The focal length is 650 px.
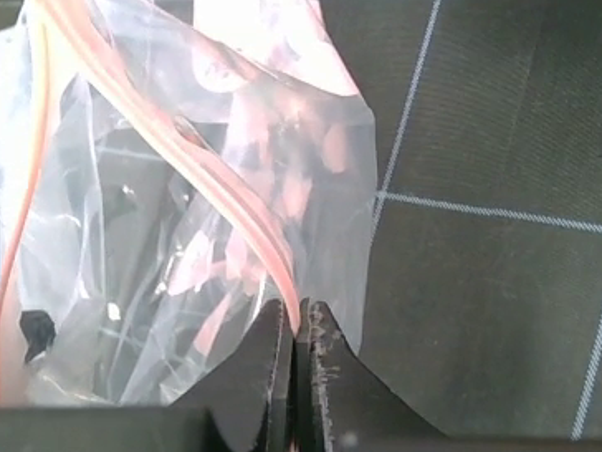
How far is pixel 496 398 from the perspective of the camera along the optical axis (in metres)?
0.261

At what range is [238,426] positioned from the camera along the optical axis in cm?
7.6

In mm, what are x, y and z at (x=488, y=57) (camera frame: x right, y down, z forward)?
(88, -79, 303)

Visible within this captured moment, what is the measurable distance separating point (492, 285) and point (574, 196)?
0.164ft

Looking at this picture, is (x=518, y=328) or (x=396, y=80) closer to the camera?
(x=518, y=328)

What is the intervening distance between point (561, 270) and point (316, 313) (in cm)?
16.8

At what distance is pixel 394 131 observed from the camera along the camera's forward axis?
1.044ft

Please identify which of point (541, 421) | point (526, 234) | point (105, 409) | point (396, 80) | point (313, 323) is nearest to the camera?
point (105, 409)

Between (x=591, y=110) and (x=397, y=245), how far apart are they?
3.99 inches

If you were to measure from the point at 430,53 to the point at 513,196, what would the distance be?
0.284ft

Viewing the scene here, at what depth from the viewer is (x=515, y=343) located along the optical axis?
0.864ft

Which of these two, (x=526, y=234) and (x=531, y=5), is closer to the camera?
(x=526, y=234)

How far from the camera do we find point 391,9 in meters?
0.338

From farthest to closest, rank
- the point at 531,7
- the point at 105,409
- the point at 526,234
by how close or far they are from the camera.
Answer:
1. the point at 531,7
2. the point at 526,234
3. the point at 105,409

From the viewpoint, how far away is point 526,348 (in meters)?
0.260

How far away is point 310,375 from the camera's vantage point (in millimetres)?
98

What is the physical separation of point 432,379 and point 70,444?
0.259m

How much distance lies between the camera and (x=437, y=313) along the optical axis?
283 millimetres

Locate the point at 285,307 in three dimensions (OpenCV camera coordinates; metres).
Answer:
(-0.003, 0.017, 0.134)

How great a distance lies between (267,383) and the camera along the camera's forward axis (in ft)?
0.302

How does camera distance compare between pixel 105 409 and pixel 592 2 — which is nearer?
pixel 105 409

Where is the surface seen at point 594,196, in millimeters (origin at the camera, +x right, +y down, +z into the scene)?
(120, -12, 263)

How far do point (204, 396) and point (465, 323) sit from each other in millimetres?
208
